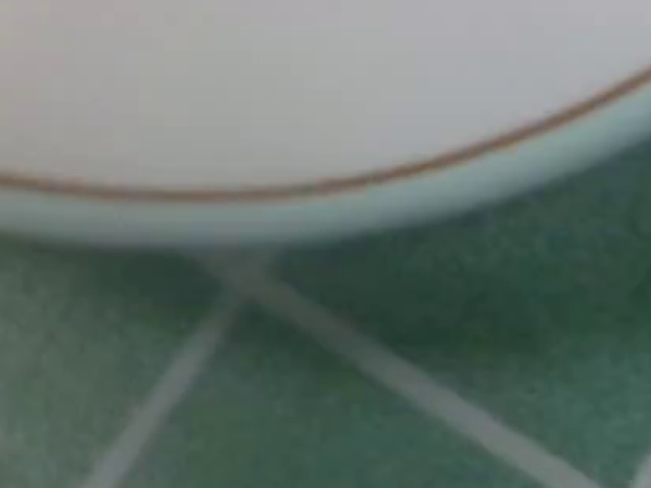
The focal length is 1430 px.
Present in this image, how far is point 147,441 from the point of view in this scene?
163 millimetres

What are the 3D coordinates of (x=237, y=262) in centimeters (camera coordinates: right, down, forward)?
(-0.9, 0.2, 15.9)

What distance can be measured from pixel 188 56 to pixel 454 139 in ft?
0.088

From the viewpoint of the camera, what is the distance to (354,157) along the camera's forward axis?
5.50 inches

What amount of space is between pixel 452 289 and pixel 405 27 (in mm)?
30

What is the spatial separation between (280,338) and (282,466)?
0.047 ft

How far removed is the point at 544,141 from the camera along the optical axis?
0.134m

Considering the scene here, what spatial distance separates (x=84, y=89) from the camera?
14.6 centimetres

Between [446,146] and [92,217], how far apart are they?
3.3 centimetres

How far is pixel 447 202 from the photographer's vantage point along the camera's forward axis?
0.137 metres

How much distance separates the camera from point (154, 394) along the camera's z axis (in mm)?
162

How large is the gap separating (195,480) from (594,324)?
0.047 metres

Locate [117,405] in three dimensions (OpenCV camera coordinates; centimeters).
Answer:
(-2.2, 1.8, 16.3)

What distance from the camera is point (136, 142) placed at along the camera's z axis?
0.145 metres

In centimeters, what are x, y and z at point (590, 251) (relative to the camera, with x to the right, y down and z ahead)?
(2.8, 0.1, 15.2)

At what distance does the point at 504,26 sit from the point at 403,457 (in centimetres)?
5.0

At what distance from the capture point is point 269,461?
16.1 cm

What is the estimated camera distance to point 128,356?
16.2cm
